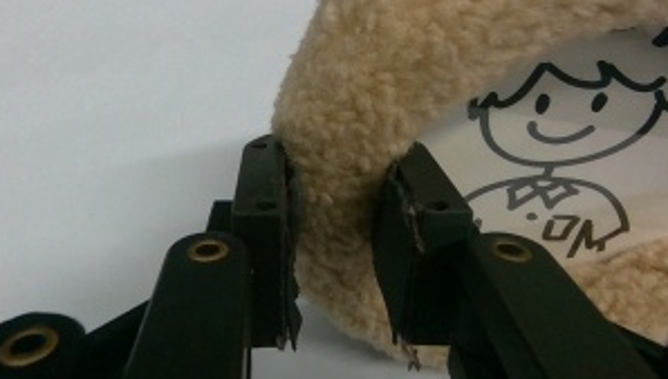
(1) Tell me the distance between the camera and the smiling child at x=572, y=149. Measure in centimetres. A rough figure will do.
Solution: 12 centimeters.
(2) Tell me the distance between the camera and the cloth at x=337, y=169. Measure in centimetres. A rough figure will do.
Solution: 10 centimeters.
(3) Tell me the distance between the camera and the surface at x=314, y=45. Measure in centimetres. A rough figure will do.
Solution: 9 centimeters.
